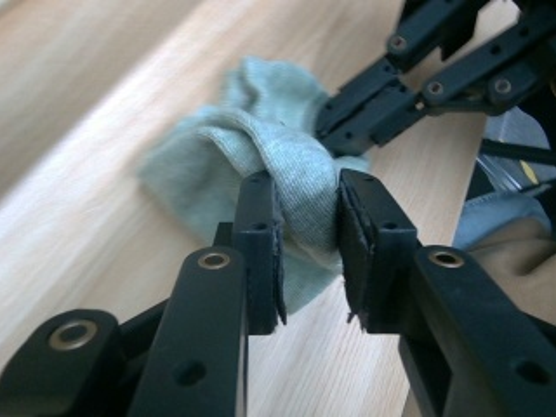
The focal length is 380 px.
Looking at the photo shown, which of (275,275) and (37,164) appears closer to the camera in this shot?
(275,275)

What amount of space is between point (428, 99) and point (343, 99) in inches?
1.32

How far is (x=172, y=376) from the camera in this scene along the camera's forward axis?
49mm

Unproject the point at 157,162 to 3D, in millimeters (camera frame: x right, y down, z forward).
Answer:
(-44, -17, 138)

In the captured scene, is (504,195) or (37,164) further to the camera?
(504,195)

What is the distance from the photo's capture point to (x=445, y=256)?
0.241ft

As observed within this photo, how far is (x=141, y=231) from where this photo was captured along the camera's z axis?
135 millimetres

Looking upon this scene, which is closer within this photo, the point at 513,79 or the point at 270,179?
the point at 270,179

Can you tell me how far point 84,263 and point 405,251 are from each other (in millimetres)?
102

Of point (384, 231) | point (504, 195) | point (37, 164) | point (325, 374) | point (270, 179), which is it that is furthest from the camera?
point (504, 195)

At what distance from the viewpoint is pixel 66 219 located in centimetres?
12.6

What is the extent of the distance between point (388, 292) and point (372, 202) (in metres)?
0.021

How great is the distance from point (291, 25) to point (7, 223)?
0.155 m

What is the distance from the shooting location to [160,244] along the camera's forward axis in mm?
137

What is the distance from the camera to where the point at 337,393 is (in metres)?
0.153

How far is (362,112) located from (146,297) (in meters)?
0.110

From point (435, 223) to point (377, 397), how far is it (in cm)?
9.5

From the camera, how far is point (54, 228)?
124mm

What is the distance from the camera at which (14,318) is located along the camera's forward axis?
4.45 inches

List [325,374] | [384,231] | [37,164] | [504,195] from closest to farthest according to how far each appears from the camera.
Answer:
[384,231] → [37,164] → [325,374] → [504,195]

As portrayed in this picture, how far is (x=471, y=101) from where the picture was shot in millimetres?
145

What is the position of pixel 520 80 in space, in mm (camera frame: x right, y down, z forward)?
(86, -45, 132)

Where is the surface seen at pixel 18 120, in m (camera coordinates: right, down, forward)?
(-0.087, -0.030, 0.127)
